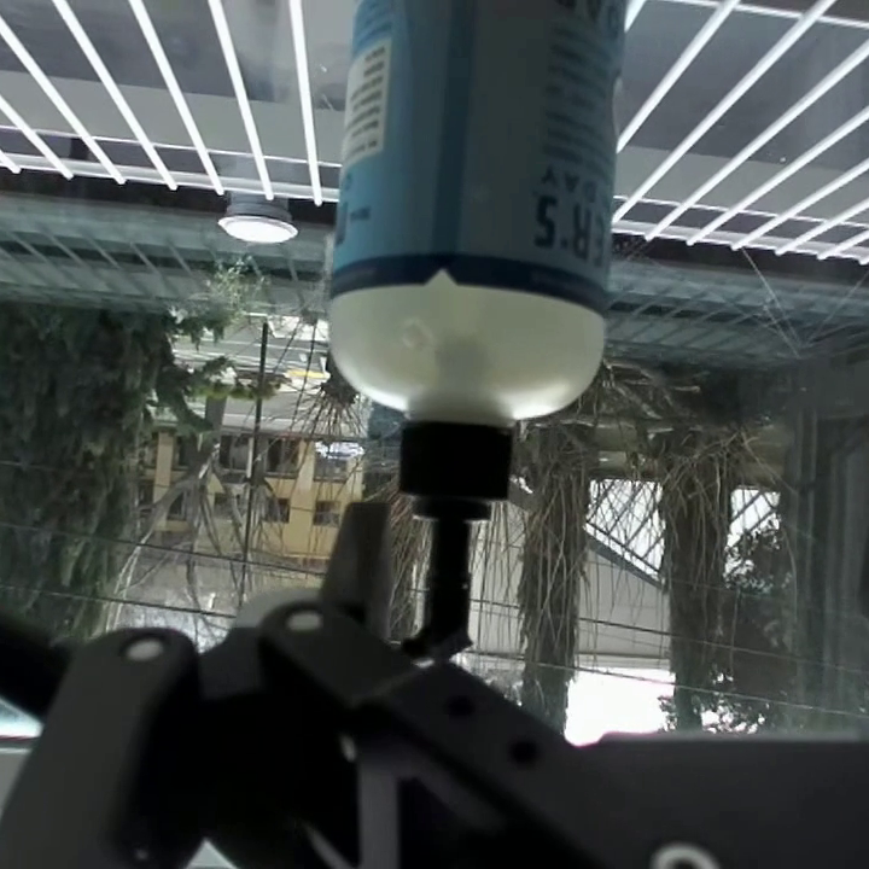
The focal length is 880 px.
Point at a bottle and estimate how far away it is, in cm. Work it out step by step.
Position in the image: (478, 136)
Edges: (330, 303), (602, 319)
Apparent size = √((602 − 330)² + (319 − 303)²) = 272 px
Physical size ≈ 6.2 cm
Depth = focal length × physical size ÷ apparent size = 880 × 6.2 ÷ 272 = 20.1 cm
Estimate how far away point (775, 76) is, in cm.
30.5
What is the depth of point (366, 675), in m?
0.101
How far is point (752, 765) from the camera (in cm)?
9.2
